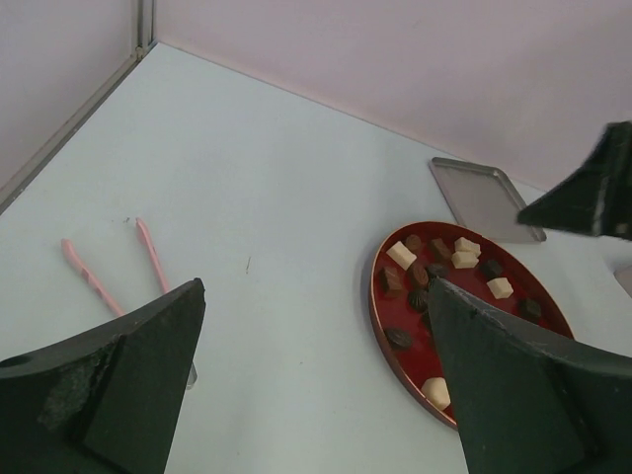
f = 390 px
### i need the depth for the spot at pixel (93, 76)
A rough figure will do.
55 cm

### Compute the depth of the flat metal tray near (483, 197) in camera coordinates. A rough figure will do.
70 cm

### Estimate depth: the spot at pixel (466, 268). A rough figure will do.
56 cm

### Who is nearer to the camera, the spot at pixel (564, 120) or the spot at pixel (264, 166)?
the spot at pixel (264, 166)

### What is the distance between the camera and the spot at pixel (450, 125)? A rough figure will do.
74 cm

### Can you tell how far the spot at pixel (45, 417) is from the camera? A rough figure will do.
6 cm

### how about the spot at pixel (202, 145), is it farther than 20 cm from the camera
yes

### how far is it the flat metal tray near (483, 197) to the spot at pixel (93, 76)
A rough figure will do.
66 cm

